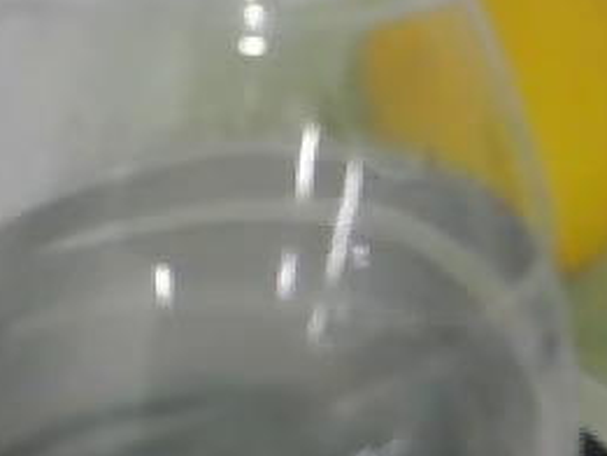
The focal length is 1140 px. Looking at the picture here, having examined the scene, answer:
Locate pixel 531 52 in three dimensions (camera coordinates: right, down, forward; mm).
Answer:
(45, -35, 233)

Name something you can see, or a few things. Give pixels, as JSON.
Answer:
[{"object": "water bottle", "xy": [217, 317]}]

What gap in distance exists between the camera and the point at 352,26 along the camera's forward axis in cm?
31.0

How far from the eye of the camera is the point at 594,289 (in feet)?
0.843

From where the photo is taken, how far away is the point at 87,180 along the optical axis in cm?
28.0

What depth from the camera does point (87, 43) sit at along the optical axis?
329mm

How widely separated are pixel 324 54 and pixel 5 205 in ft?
0.311

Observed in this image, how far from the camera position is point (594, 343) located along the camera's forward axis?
24.7cm

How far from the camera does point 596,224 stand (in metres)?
0.234

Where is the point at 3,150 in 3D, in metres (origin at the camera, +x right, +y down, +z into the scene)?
(-0.079, -0.020, 0.293)

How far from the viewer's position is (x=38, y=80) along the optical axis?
0.317m

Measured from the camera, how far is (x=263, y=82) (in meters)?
0.306
